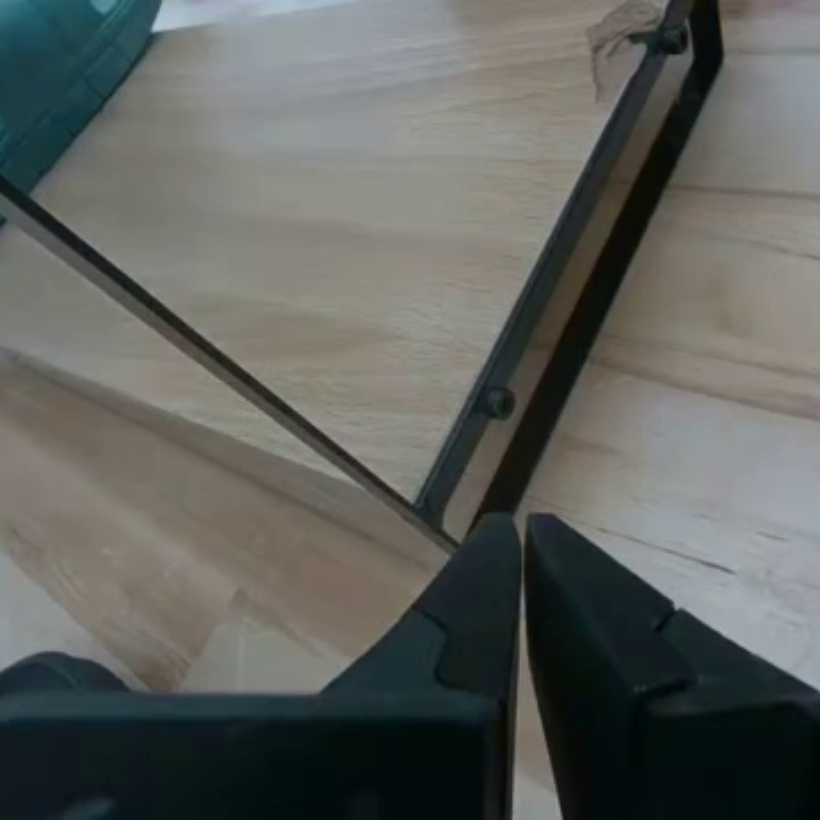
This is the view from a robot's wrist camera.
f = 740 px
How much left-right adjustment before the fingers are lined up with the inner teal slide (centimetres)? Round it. 23 left
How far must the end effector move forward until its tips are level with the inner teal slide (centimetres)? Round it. 30
